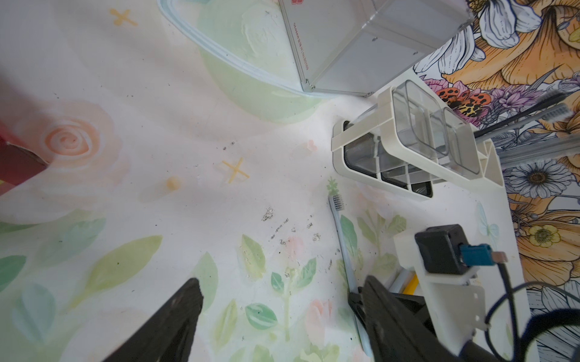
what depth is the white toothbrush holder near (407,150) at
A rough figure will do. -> The distance between the camera and the white toothbrush holder near (407,150) comes out to 9 in.
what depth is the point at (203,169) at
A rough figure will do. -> The distance between the camera and the point at (203,169) comes out to 8 in.
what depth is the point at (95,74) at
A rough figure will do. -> The distance between the camera and the point at (95,74) comes out to 7 in.
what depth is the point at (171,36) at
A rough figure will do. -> The distance between the camera and the point at (171,36) comes out to 9 in.
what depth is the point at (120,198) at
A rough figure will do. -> The distance between the camera and the point at (120,198) comes out to 7 in.
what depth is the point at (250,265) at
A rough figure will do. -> The distance between the camera and the point at (250,265) comes out to 8 in.
